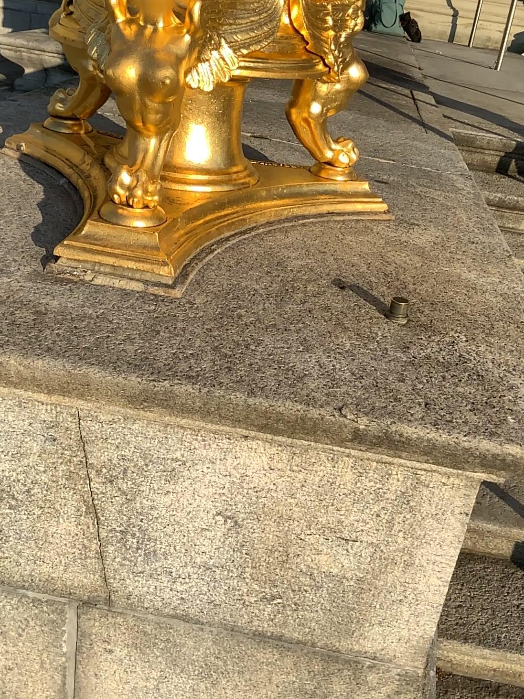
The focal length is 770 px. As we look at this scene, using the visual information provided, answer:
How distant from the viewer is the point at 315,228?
5.09ft

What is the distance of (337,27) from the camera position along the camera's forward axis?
4.86 ft

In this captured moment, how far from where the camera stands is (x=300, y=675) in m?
1.36

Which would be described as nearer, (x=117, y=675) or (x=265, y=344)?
(x=265, y=344)

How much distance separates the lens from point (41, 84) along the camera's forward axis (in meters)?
2.34

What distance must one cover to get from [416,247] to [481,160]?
1608mm

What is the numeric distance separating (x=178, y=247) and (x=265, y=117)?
4.13ft

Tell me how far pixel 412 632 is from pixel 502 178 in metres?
2.20

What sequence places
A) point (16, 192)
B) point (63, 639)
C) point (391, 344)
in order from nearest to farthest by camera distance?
point (391, 344), point (63, 639), point (16, 192)

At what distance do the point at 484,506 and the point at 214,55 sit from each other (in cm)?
139

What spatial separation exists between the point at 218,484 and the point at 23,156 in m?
0.92

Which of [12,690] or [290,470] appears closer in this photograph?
[290,470]

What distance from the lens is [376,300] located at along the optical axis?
1.27 m

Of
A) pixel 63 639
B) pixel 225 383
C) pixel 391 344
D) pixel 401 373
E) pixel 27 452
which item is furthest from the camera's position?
pixel 63 639

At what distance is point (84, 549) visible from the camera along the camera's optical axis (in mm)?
1292

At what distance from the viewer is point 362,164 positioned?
2129mm

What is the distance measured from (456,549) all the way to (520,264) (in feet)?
5.54

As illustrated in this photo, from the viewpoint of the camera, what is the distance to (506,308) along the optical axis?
52.2 inches

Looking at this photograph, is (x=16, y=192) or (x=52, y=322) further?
(x=16, y=192)

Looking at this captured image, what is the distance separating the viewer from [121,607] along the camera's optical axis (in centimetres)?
134

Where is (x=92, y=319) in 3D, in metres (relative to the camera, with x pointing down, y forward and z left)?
(-0.04, 1.10, 0.24)

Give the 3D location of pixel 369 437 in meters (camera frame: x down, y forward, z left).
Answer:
(0.11, 0.99, -0.14)

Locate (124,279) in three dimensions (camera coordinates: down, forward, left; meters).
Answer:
(-0.11, 1.22, 0.22)
